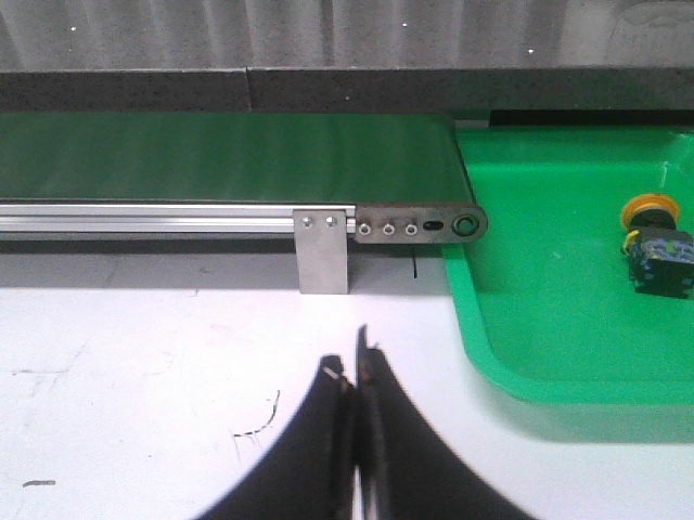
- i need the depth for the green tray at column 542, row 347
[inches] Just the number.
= 12.7
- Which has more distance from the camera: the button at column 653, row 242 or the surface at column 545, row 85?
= surface at column 545, row 85
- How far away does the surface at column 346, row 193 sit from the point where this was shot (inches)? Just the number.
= 13.3
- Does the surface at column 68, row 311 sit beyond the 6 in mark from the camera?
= yes
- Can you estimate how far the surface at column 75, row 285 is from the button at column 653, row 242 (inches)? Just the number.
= 15.5
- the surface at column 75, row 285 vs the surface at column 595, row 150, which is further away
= surface at column 595, row 150
